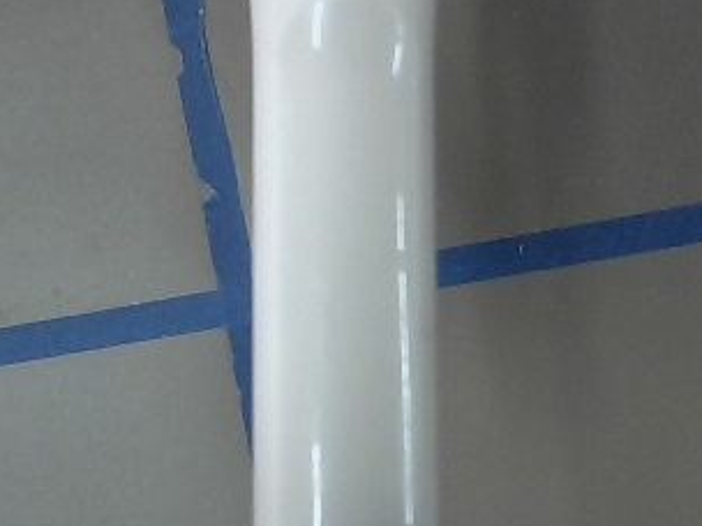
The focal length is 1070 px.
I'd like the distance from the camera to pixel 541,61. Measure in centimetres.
25.8 cm
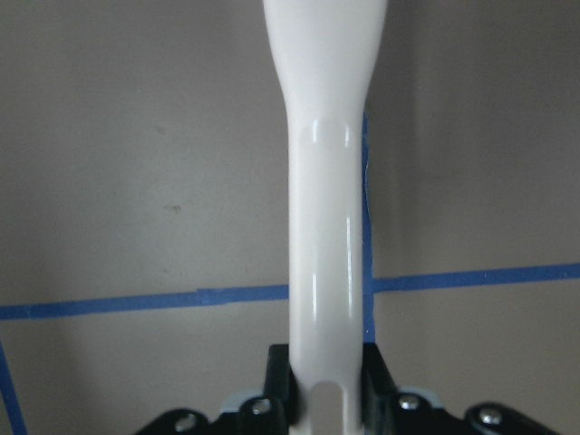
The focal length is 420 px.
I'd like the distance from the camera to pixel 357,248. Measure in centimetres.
13.1 cm
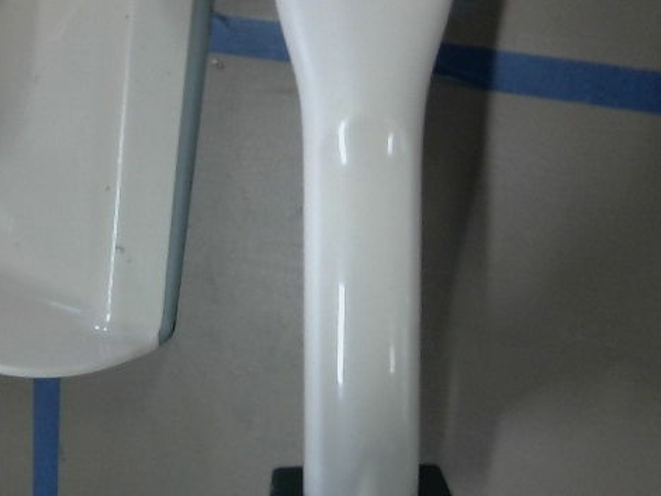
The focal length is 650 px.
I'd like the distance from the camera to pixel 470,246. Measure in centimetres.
17.6 cm
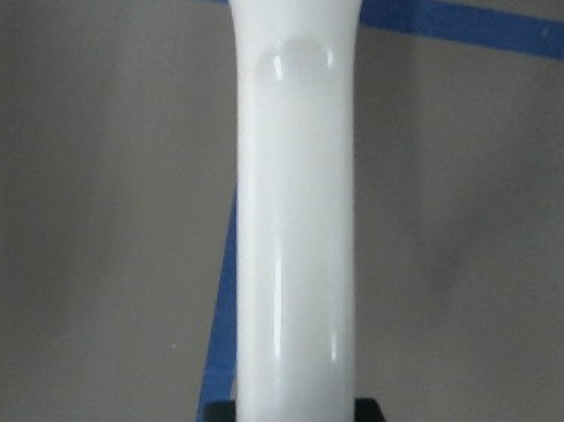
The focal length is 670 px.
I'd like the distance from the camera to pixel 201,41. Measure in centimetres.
18.2 cm
